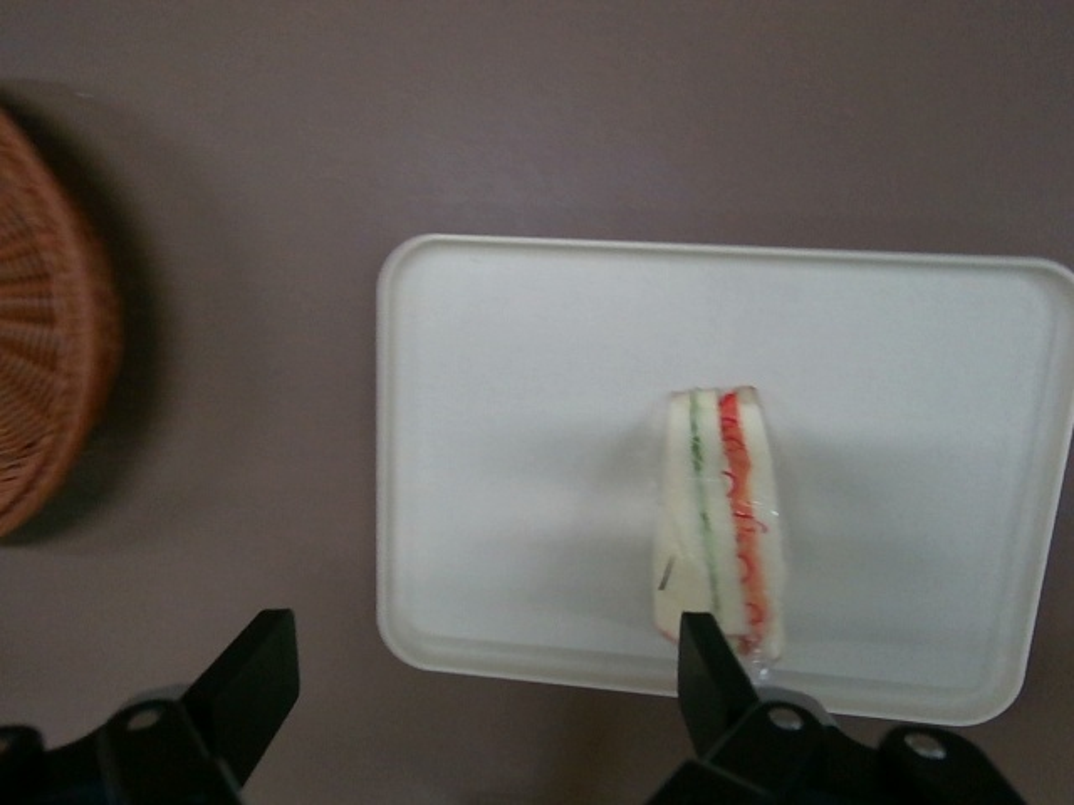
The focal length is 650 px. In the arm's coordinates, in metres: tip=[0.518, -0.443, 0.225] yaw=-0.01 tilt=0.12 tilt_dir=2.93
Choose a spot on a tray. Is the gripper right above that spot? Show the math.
Tray: pixel (505, 472)
Where the gripper would land: (565, 446)
Offset right in the image ≈ -0.036 m
Offset up in the image ≈ -0.016 m
Image right, in the arm's axes = (cos(yaw), sin(yaw)) = (cos(-0.01), sin(-0.01)) = (1.000, -0.010)
Image up, in the arm's axes = (-sin(yaw), cos(yaw)) = (0.010, 1.000)
Move = offset right × image right + offset up × image up = -0.036 × (1.000, -0.010) + (-0.016) × (0.010, 1.000) = (-0.036, -0.016) m
Target = tip + move = (0.518, -0.443) + (-0.036, -0.016) = (0.482, -0.459) m
Length of the move = √((-0.036)² + (-0.016)²) = 0.039 m
Lined up (within 0.02 m)? 0.039 ≥ 0.02, so no
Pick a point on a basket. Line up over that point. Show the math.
Basket: pixel (42, 336)
Where the gripper would land: (565, 446)
Offset right in the image ≈ -0.319 m
Offset up in the image ≈ 0.067 m
Image right, in the arm's axes = (cos(yaw), sin(yaw)) = (cos(-0.01), sin(-0.01)) = (1.000, -0.010)
Image up, in the arm's axes = (-sin(yaw), cos(yaw)) = (0.010, 1.000)
Move = offset right × image right + offset up × image up = -0.319 × (1.000, -0.010) + 0.067 × (0.010, 1.000) = (-0.318, 0.070) m
Target = tip + move = (0.518, -0.443) + (-0.318, 0.070) = (0.200, -0.373) m
Length of the move = √((-0.318)² + 0.070²) = 0.326 m
Lined up to begin with (within 0.02 m)? 0.326 ≥ 0.02, so no
